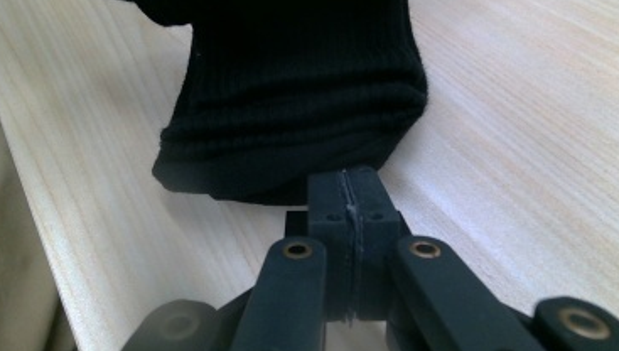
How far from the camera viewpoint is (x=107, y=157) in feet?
0.432

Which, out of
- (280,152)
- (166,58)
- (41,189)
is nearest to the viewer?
(280,152)

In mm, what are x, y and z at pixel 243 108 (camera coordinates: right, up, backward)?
(-16, 16, -88)

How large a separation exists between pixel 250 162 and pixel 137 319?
2.33 inches

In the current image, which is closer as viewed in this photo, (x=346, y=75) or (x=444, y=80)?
(x=346, y=75)

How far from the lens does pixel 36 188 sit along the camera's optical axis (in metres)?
0.129

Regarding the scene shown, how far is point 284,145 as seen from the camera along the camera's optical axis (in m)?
0.088

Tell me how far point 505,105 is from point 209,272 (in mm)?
110

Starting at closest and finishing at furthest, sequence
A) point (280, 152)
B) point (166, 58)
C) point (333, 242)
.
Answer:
point (333, 242) < point (280, 152) < point (166, 58)

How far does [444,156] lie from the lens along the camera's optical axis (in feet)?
0.384

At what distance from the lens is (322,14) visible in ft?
0.281

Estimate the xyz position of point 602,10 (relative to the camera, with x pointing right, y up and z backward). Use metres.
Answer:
(0.111, 0.062, -0.138)

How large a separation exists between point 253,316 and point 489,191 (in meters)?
0.089

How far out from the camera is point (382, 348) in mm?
94

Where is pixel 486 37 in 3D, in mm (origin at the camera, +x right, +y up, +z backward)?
(67, 52, -138)

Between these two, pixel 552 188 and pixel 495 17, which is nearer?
pixel 552 188

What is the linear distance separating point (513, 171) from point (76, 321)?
0.138 meters

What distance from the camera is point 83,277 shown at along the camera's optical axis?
0.112 m

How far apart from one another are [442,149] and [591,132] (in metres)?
0.046

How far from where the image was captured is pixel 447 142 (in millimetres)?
119

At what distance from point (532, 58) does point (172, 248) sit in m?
0.140

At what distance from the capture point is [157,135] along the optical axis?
13.3 centimetres
